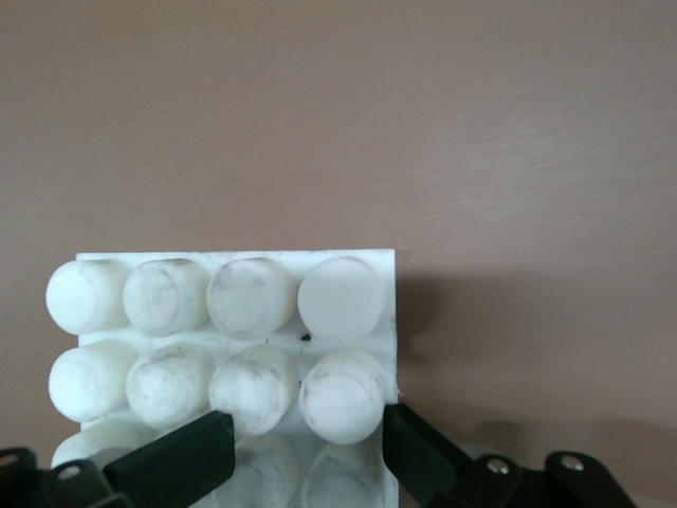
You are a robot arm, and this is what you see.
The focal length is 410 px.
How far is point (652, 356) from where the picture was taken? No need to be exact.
13 cm.

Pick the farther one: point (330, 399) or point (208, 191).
Point (208, 191).

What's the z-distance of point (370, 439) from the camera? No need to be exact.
14 cm.

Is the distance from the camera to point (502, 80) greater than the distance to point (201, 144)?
Nope.

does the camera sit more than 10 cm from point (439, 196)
Yep.

